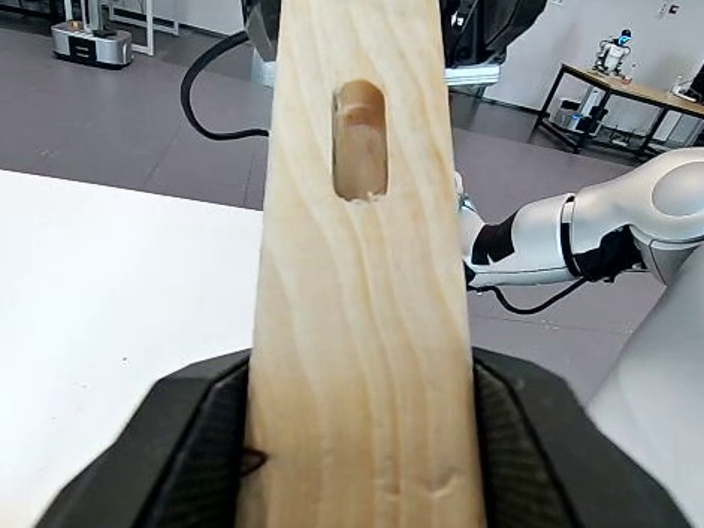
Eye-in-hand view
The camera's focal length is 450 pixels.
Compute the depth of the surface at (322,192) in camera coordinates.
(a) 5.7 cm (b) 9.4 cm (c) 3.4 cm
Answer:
b
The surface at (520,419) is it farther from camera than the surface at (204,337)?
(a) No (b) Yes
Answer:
a
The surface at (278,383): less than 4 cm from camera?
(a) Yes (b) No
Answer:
b
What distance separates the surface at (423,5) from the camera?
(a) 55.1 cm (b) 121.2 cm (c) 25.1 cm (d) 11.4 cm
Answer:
d
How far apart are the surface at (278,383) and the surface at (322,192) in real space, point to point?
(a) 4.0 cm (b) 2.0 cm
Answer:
a
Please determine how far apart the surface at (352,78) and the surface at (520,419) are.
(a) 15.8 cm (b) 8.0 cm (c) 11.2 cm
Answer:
b
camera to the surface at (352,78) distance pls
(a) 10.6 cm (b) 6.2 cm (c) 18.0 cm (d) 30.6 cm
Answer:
a
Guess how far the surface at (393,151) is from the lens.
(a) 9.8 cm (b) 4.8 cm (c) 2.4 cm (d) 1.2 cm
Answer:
a
